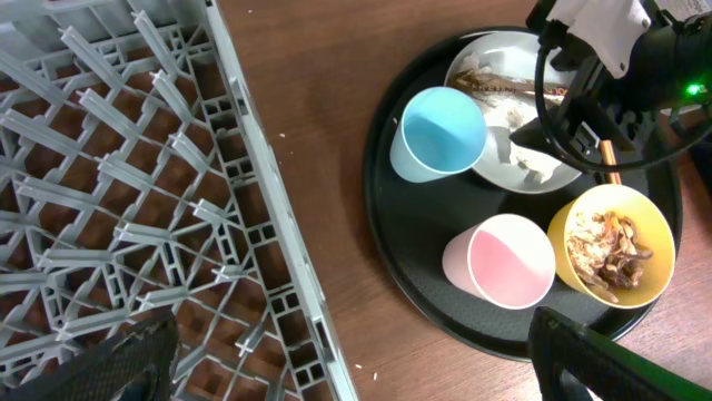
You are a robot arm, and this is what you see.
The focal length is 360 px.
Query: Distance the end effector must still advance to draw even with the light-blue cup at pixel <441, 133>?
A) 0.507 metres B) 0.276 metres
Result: B)
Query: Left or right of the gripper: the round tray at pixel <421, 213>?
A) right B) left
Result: A)
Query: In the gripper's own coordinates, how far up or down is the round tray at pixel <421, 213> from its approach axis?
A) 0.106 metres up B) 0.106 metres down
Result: B)
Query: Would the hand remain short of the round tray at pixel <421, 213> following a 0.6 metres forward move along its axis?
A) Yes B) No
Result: B)
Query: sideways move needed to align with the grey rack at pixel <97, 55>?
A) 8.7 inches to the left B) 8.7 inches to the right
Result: A)
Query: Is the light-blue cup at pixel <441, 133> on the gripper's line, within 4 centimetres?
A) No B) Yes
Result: A)
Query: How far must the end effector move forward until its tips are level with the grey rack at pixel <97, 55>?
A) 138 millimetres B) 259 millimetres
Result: B)
